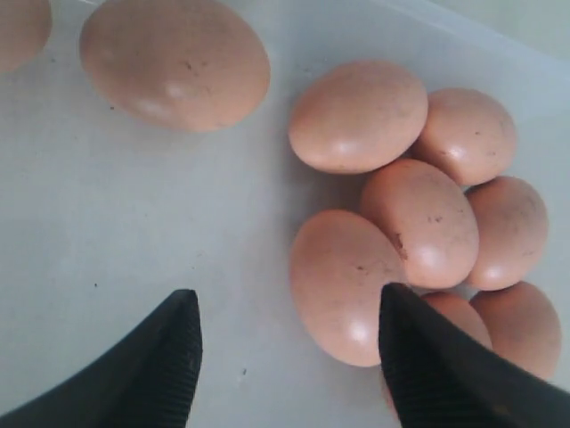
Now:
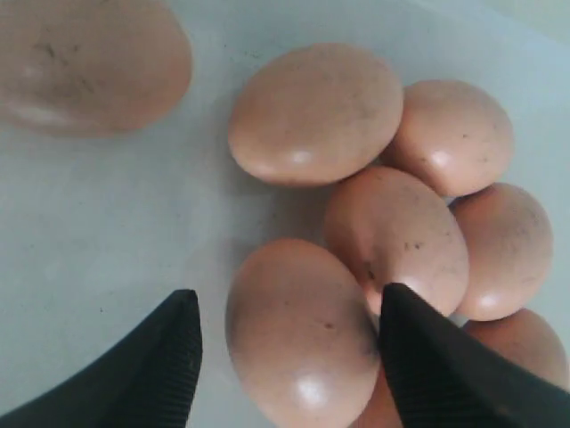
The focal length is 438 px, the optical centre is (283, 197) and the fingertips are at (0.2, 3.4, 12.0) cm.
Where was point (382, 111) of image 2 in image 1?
[413, 112]
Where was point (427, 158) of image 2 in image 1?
[447, 151]
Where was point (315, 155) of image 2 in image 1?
[360, 147]
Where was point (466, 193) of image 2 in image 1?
[478, 183]
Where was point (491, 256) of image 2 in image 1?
[497, 234]
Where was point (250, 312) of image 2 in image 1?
[306, 262]
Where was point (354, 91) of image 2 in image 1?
[391, 96]
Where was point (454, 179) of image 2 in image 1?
[468, 170]
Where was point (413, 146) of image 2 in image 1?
[435, 142]
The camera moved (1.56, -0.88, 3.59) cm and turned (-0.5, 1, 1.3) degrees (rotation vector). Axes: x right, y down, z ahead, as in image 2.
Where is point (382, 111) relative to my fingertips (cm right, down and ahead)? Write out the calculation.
Match in image 1: (413, 112)
Lens distortion: small
With the camera's turn undone = (413, 112) rotated by (0.5, -1, -1.3) degrees = (403, 106)
Parallax in x = 403 − 382 = 21 px
Pixels from centre = 403 − 283 = 120 px
Depth = (focal length × move right − pixels from centre × move ahead) / parallax = (438 × 1.56 − 120 × 3.59) / 21 = (683.28 − 430.8) / 21 = 252.48 / 21 = 12.0 cm
Right of the camera = (x − centre x) × depth / focal length = (382 − 283) × 12.0 / 438 = 2.7 cm
Down from the camera = (y − centre y) × depth / focal length = (111 − 197) × 12.0 / 438 = -2.4 cm
Offset = (right, down, depth) − fingertips = (2.7, -2.4, 12.0) − (0.2, 3.4, 12.0) = (2.5, -5.8, 0.0) cm
Between the fingers? no
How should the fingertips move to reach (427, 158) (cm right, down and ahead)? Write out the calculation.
Match in image 1: (447, 151)
Lens distortion: small
With the camera's turn undone = (447, 151) rotated by (0.5, -1, -1.3) degrees = (437, 144)
Parallax in y = 144 − 158 = -14 px
Pixels from centre = 144 − 197 = -53 px
Depth = (focal length × move down − pixels from centre × move ahead) / parallax = (438 × (-0.88) − (-53) × 3.59) / (-14) = (-385.44 − (-190.27)) / (-14) = -195.17 / (-14) = 13.9 cm
Right of the camera = (x − centre x) × depth / focal length = (427 − 283) × 13.9 / 438 = 4.6 cm
Down from the camera = (y − centre y) × depth / focal length = (158 − 197) × 13.9 / 438 = -1.2 cm
Offset = (right, down, depth) − fingertips = (4.6, -1.2, 13.9) − (0.2, 3.4, 12.0) = (4.4, -4.6, 1.9) cm
Between the fingers? no
